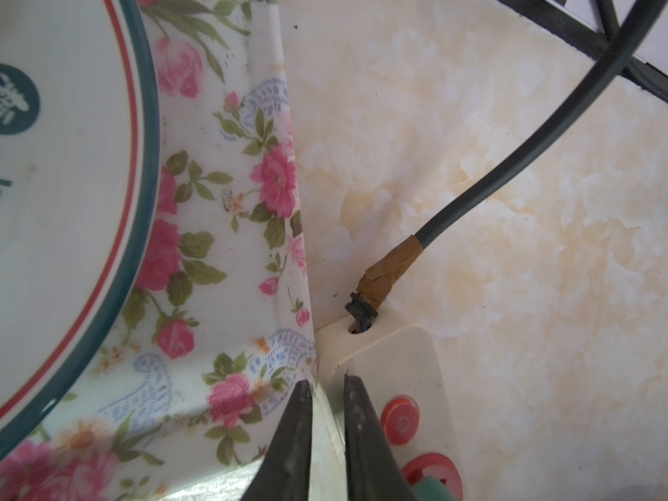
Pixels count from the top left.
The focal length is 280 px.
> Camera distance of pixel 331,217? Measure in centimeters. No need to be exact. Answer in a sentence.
The distance from the camera to pixel 331,217 is 12 centimeters.
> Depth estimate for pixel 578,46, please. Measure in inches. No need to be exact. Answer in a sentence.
Pixel 578,46 appears at a camera distance of 7 inches.
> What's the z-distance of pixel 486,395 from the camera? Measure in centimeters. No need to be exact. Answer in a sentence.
Pixel 486,395 has a depth from the camera of 16 centimeters.
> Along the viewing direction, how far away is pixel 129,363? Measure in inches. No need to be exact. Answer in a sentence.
Pixel 129,363 lies at roughly 4 inches from the camera.
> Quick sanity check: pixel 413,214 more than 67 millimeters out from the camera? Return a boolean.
true
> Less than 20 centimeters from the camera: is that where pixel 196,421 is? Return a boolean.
true
